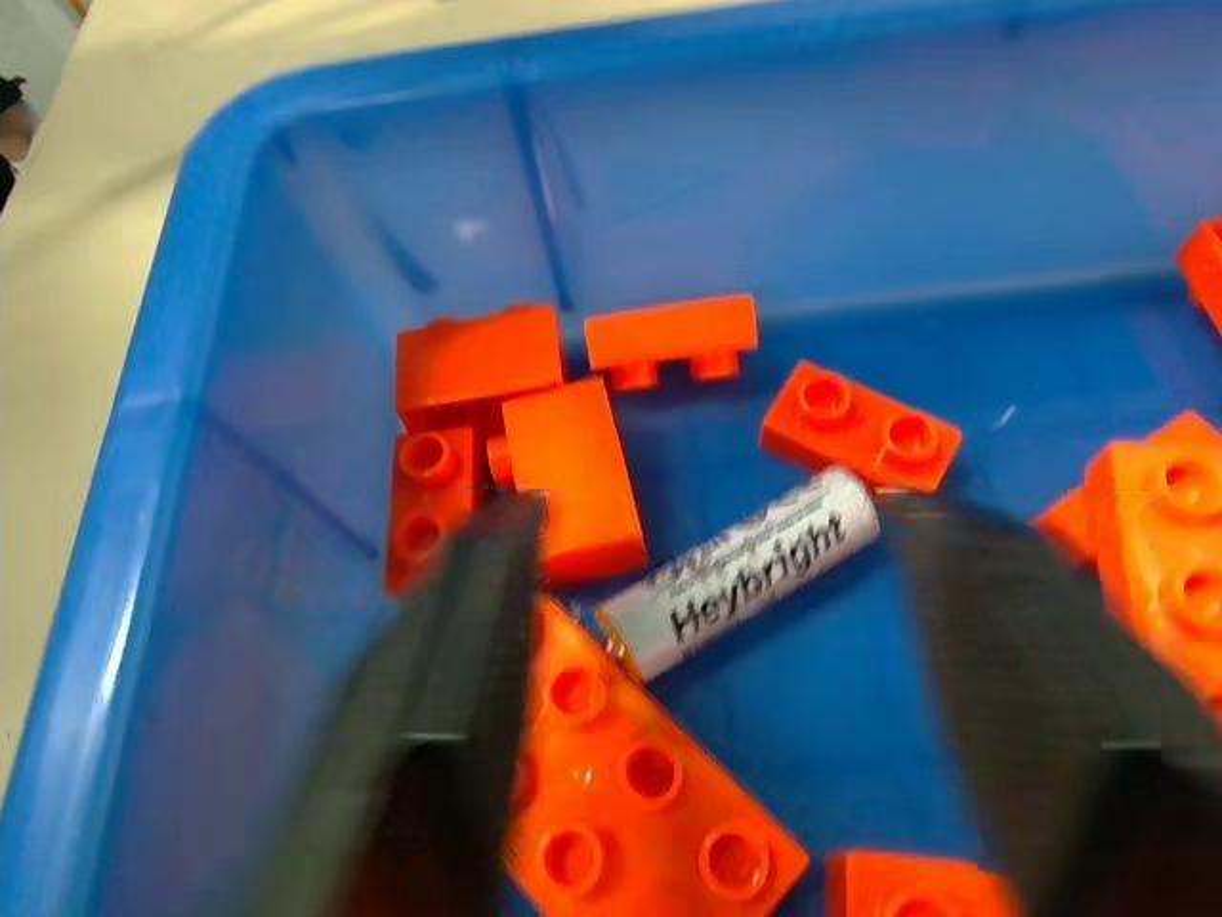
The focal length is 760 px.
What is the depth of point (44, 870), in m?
0.069
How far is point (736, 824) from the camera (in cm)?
10.1
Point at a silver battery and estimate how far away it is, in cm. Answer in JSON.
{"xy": [697, 597], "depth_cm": 12.5}
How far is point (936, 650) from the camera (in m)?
0.086
